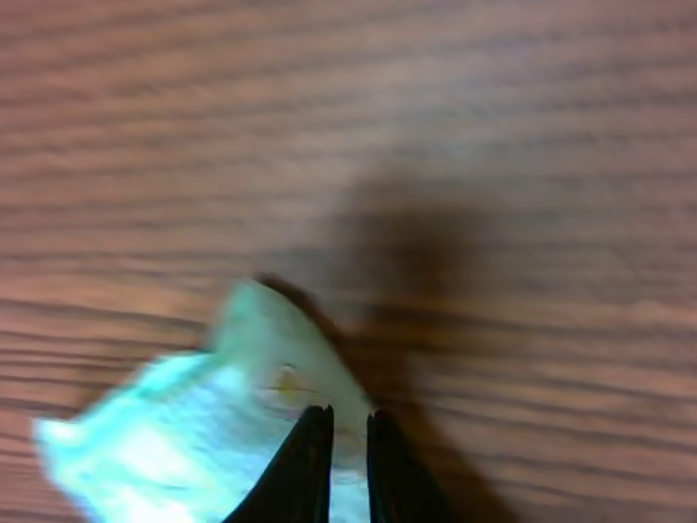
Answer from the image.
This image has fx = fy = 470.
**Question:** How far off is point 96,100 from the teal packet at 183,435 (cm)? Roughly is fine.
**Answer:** 9cm

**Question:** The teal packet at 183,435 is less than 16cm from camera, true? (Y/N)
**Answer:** Y

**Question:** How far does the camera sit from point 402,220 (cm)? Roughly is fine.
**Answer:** 12cm

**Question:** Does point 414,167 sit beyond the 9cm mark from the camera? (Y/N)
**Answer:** Y

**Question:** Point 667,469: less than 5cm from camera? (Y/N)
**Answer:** N

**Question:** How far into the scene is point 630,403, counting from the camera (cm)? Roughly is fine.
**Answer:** 12cm

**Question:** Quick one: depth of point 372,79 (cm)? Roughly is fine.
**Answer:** 12cm

